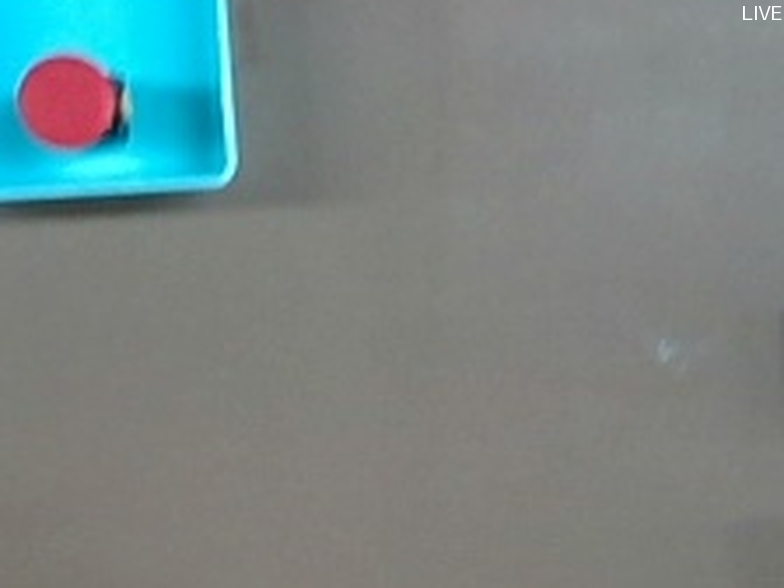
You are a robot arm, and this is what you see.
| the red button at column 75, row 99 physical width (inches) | 1.6 |
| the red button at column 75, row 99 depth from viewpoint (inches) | 21.0 |
